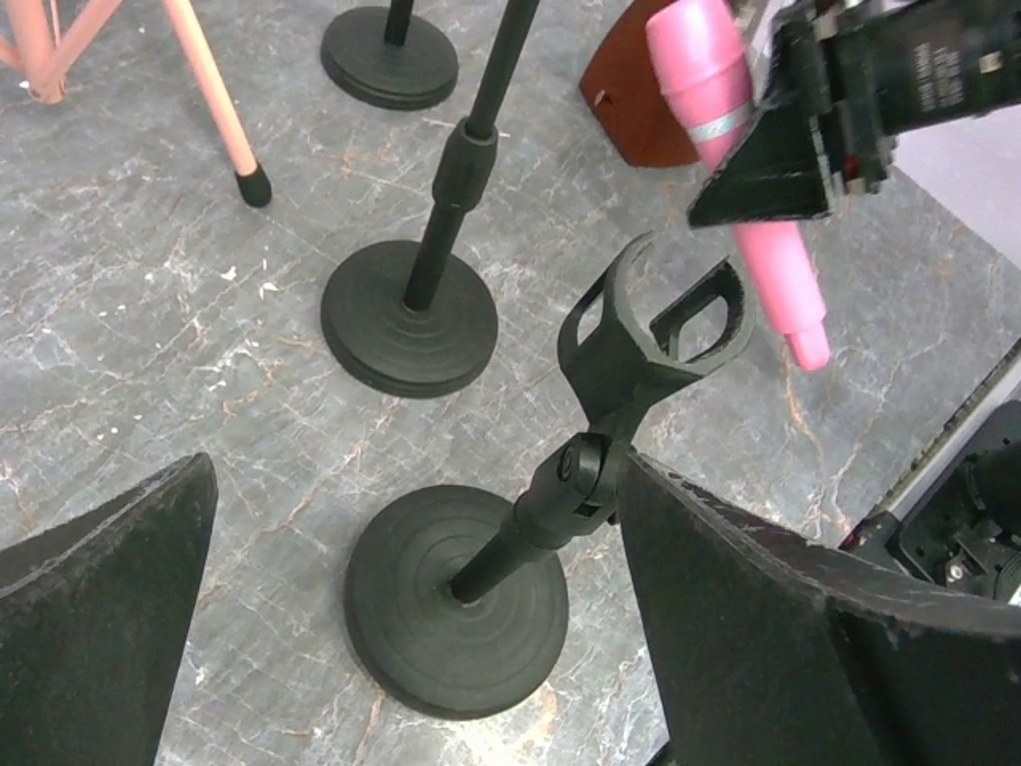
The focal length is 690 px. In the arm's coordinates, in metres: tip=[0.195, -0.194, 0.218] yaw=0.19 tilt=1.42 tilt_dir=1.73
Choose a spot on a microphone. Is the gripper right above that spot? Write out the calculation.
Microphone: at (704, 75)
Where the gripper would land: (328, 646)
Gap right in the image ≈ 0.161 m
Gap up in the image ≈ 0.256 m
Image right, in the arm's axes = (cos(yaw), sin(yaw)) = (cos(0.19), sin(0.19)) = (0.982, 0.189)
Image up, in the arm's axes = (-sin(yaw), cos(yaw)) = (-0.189, 0.982)
Move = gap right * image right + gap up * image up = 0.161 * (0.982, 0.189) + 0.256 * (-0.189, 0.982) = (0.110, 0.282) m
Goal = tip + move = (0.195, -0.194) + (0.110, 0.282) = (0.305, 0.088) m
Length of the move = sqrt(0.110^2 + 0.282^2) = 0.303 m
Lined up (within 0.02 m)? 0.303 >= 0.02, so no
